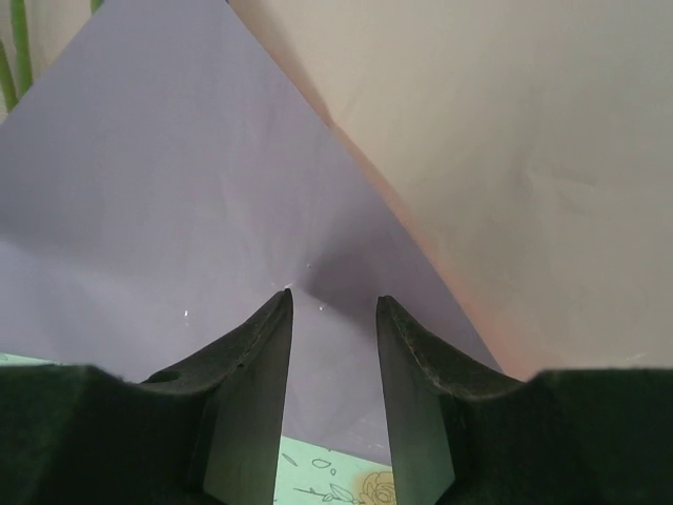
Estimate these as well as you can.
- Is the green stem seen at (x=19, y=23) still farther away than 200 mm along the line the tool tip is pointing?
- No
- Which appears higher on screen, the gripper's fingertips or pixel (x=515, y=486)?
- The gripper's fingertips are higher in the picture.
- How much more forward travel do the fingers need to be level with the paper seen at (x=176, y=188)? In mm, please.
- 46 mm forward.
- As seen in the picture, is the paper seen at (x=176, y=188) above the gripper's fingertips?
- Yes.
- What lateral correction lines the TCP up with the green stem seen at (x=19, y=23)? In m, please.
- Roughly 0.129 m left for the green stem seen at (x=19, y=23).
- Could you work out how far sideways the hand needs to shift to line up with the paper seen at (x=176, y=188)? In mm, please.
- From here, 65 mm left.
